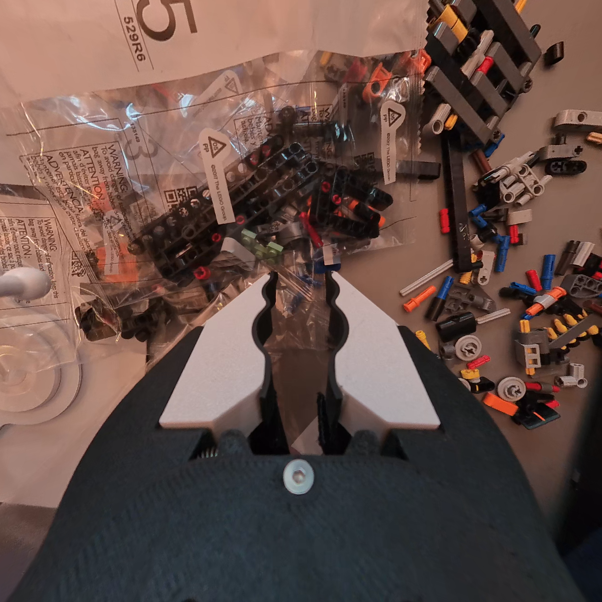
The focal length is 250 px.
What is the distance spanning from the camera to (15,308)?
14.8 centimetres

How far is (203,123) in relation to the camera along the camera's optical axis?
0.411ft

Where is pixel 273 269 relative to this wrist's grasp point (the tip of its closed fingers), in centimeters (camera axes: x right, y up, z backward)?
(-1.7, 0.4, -0.3)

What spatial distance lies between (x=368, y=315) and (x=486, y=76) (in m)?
0.152

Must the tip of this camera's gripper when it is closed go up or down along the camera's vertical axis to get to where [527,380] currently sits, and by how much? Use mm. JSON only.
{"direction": "down", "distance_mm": 74}

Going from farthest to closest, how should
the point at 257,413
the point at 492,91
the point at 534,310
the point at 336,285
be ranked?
the point at 534,310 > the point at 492,91 > the point at 336,285 > the point at 257,413

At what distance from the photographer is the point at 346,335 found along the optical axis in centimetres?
8.9

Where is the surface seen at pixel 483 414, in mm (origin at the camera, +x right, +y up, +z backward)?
(46, -29, -64)

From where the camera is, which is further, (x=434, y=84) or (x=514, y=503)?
(x=434, y=84)

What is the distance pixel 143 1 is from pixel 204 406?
0.463 feet

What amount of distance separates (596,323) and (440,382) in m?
0.203

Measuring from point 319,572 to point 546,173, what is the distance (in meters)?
0.240

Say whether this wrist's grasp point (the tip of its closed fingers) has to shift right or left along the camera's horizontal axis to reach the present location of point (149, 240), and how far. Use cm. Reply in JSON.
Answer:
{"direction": "left", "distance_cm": 8.2}

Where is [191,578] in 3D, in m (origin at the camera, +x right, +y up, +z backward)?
(-0.016, -0.042, -0.038)

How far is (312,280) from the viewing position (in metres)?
0.165

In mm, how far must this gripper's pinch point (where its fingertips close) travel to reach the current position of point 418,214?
91

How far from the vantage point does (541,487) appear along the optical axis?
0.654 ft

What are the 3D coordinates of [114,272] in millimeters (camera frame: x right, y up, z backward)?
(-108, 16, -146)

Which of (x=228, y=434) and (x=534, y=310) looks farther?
(x=534, y=310)

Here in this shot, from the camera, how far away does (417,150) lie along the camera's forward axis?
0.141 metres

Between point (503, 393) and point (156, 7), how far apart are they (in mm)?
281

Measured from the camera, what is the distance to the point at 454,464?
55 millimetres

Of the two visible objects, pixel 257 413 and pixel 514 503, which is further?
pixel 257 413

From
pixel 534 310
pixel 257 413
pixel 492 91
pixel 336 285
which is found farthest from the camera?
pixel 534 310

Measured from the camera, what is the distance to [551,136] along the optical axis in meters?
0.163

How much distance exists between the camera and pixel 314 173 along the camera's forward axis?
0.137m

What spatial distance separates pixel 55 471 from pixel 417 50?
1.160 ft
